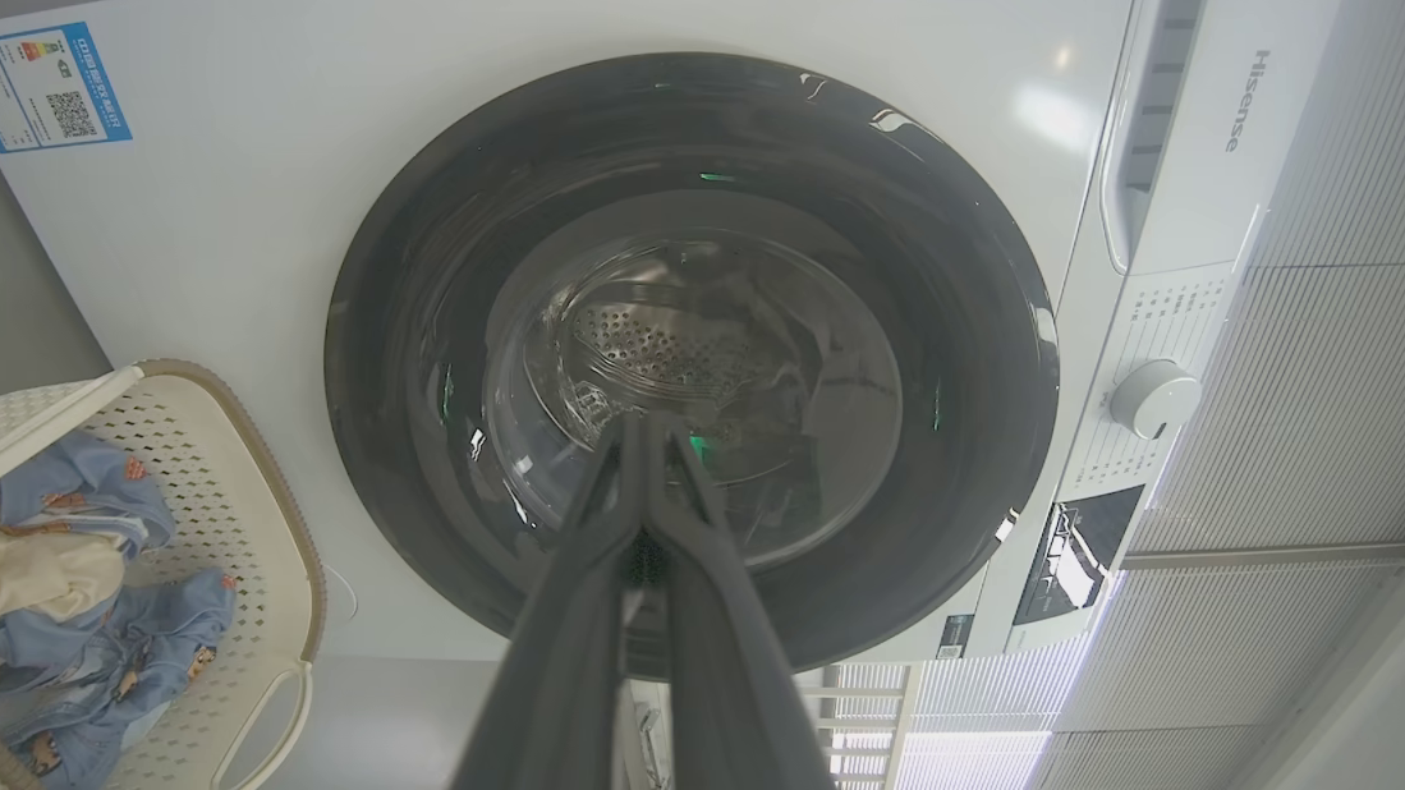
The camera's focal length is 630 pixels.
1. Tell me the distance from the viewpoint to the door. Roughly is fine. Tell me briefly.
The depth is 15 inches.
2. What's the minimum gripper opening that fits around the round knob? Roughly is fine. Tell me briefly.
2 inches
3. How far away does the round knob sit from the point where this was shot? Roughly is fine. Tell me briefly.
It's 17 inches away.
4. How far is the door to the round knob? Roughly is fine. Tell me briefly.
It's about 20 inches.
